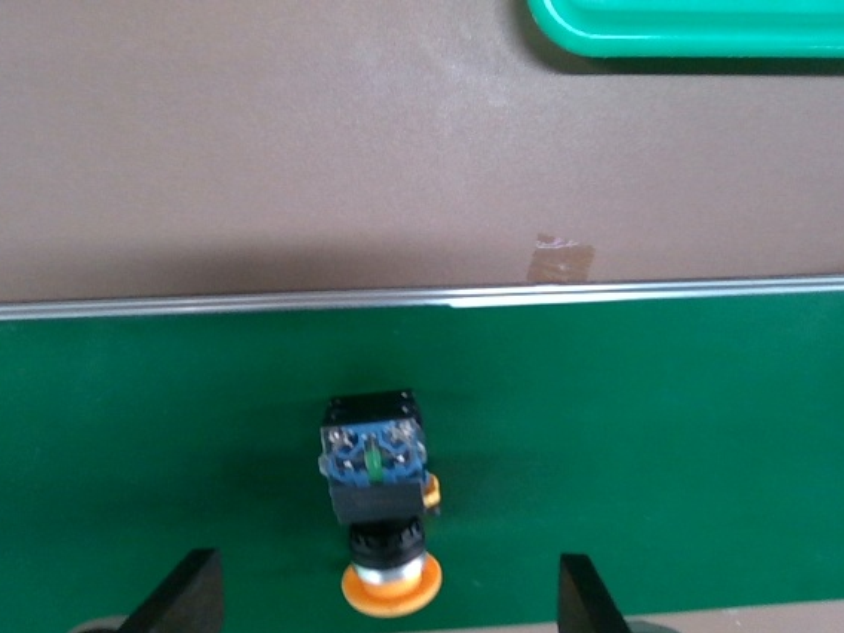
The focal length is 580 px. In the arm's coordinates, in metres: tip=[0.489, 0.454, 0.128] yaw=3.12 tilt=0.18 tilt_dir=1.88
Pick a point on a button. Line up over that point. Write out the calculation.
Button: at (382, 505)
Spot straight below the gripper: (394, 511)
Error right in the picture: about -0.004 m
Error up in the picture: about 0.003 m
Picture right, in the arm's axes = (cos(yaw), sin(yaw)) = (cos(3.12), sin(3.12)) = (-1.000, 0.022)
Picture up, in the arm's axes = (-sin(yaw), cos(yaw)) = (-0.022, -1.000)
Move = error right * picture right + error up * picture up = -0.004 * (-1.000, 0.022) + 0.003 * (-0.022, -1.000) = (0.004, -0.003) m
New position = tip + move = (0.489, 0.454) + (0.004, -0.003) = (0.493, 0.451) m
Distance to move = sqrt(0.004^2 + (-0.003)^2) = 0.005 m
Lined up before moving (within 0.02 m)? 0.005 < 0.02, so yes
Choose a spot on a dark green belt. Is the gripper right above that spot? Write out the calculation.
Dark green belt: at (697, 445)
Spot straight below the gripper: (394, 511)
Error right in the picture: about 0.122 m
Error up in the picture: about 0.004 m
Picture right, in the arm's axes = (cos(yaw), sin(yaw)) = (cos(3.12), sin(3.12)) = (-1.000, 0.022)
Picture up, in the arm's axes = (-sin(yaw), cos(yaw)) = (-0.022, -1.000)
Move = error right * picture right + error up * picture up = 0.122 * (-1.000, 0.022) + 0.004 * (-0.022, -1.000) = (-0.122, -0.001) m
New position = tip + move = (0.489, 0.454) + (-0.122, -0.001) = (0.367, 0.453) m
Distance to move = sqrt((-0.122)^2 + (-0.001)^2) = 0.122 m
Lined up (within 0.02 m)? 0.122 >= 0.02, so no
